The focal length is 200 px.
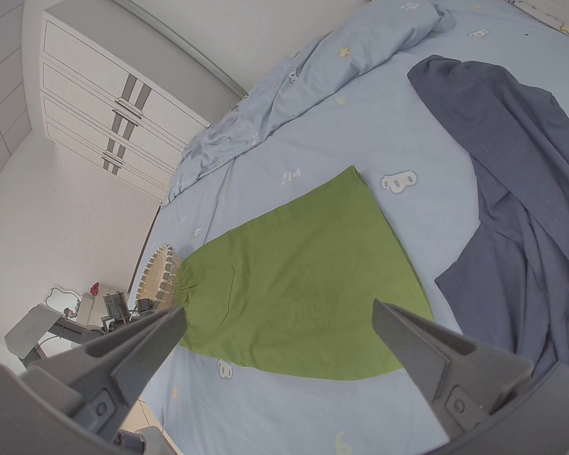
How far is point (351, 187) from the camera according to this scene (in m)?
0.31

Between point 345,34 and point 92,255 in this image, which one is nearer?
point 345,34

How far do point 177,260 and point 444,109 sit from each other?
71.5 cm

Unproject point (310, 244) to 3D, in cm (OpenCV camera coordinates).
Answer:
(4.0, 2.6, 31.4)

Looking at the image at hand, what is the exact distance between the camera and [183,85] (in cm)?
107.9

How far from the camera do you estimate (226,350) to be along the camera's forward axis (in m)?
0.29

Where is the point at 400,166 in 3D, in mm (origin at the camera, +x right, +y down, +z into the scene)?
(172, -86, 267)

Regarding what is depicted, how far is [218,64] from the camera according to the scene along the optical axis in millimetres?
1240

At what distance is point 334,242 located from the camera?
0.29 metres

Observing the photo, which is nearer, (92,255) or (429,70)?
(429,70)

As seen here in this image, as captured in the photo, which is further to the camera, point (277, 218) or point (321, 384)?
point (277, 218)

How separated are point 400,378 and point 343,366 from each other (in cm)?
6.2

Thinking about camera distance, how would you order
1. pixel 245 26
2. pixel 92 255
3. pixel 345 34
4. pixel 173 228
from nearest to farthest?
pixel 345 34
pixel 173 228
pixel 245 26
pixel 92 255

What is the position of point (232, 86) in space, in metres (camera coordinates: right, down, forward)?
(-0.420, -1.163, 1.400)

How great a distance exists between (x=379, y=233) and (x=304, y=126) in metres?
0.36

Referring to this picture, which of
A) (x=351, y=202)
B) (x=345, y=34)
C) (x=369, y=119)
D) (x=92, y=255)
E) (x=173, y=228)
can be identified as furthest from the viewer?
(x=92, y=255)

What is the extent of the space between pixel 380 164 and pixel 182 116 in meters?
1.38

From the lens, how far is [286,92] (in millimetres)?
525

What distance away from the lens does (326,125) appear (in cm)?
42.0

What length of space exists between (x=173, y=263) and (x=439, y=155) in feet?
2.15

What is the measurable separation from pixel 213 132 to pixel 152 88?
2.096 feet

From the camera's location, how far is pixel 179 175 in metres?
1.01

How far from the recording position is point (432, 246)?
0.671 feet
